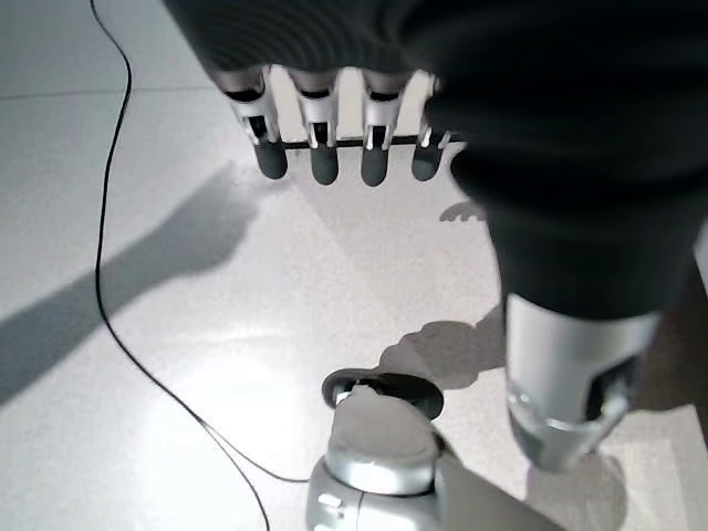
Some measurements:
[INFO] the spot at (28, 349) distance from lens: 0.585 meters
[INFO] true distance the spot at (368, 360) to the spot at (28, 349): 0.587 meters
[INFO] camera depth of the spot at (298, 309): 0.596 meters
